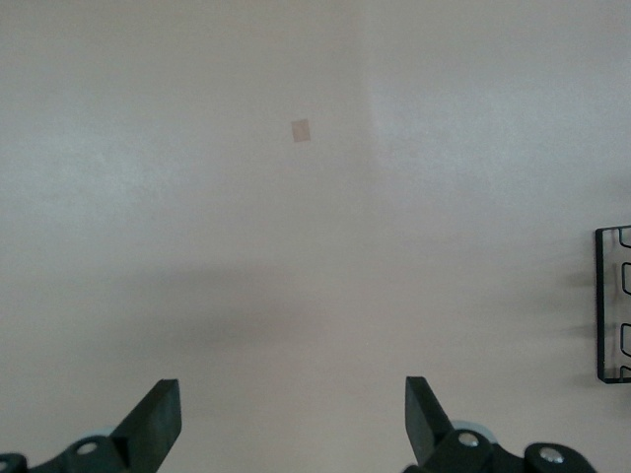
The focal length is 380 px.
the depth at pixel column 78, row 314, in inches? 23.1 in
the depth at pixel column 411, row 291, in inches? 22.0 in
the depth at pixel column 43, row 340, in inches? 23.4 in
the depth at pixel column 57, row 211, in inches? 22.4 in
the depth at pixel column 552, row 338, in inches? 22.0 in
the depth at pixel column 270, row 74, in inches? 20.9 in
